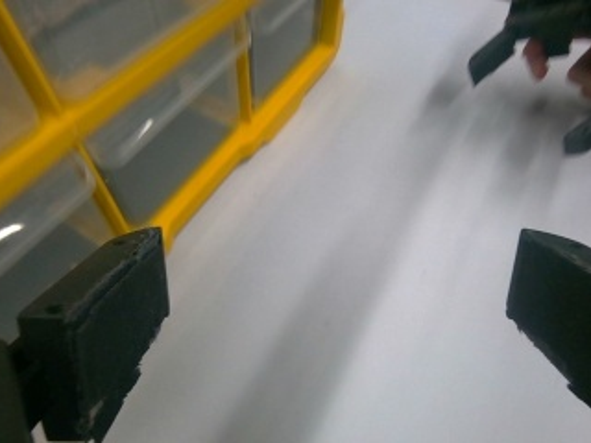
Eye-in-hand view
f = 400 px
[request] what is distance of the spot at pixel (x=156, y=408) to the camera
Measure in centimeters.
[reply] 20.8cm.
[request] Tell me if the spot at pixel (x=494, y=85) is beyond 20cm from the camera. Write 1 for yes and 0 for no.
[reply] 1
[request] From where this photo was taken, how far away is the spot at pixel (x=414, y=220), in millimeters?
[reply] 282mm.
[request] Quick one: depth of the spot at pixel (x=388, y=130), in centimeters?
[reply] 33.4cm.
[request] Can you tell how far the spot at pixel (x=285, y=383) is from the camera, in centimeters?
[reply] 21.7cm.
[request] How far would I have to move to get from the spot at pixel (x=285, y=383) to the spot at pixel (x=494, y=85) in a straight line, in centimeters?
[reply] 32.8cm.
